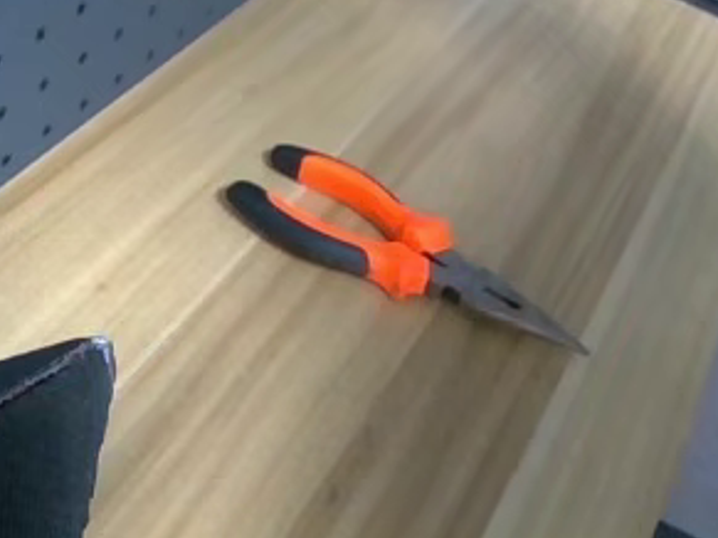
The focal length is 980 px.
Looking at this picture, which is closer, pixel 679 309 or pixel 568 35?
pixel 679 309

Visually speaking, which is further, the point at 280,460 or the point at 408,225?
the point at 408,225

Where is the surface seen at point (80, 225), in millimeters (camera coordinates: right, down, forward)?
(-114, -18, 395)

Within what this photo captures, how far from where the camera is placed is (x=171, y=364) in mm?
358

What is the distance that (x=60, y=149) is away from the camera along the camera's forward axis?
423 millimetres

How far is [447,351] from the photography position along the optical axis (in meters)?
0.386

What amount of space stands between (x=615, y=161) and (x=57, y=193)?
0.884 feet

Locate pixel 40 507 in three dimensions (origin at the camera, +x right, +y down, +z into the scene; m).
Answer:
(-0.027, 0.020, 0.082)

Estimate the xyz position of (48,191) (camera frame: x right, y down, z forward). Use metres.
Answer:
(-0.130, -0.032, 0.405)

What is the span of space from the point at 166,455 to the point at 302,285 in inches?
3.75

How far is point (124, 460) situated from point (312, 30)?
27.5 centimetres

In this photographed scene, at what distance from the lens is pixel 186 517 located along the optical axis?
0.319 metres

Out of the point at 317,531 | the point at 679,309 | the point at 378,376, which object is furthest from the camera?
the point at 679,309

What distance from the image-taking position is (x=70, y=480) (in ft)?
0.295

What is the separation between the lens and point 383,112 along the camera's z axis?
0.481m

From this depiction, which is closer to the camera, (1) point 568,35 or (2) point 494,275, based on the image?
(2) point 494,275

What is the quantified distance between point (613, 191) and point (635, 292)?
0.215ft

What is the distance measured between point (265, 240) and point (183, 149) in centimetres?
6.4

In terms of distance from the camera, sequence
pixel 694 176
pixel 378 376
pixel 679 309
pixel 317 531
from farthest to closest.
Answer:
pixel 694 176, pixel 679 309, pixel 378 376, pixel 317 531

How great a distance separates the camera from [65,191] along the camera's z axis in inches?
16.01

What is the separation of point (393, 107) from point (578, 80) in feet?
0.382

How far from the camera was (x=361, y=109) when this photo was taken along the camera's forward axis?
18.89 inches

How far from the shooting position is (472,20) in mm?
552
